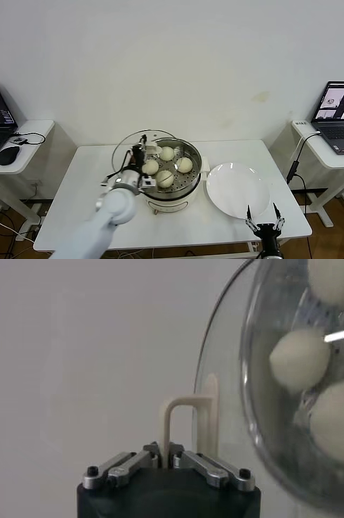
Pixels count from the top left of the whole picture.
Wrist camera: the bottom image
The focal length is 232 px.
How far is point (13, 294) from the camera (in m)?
0.530
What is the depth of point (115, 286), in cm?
52.8
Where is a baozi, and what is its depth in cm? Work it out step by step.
Pixel: (299, 357)
Edges: (286, 335), (315, 383)
Apparent size = √((315 − 286)² + (383 − 335)²) = 56 px
Real size ≈ 6.3 cm
Distance from the camera = focal length × real size ÷ apparent size = 232 × 6.3 ÷ 56 = 26.1 cm
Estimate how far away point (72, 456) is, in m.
0.503
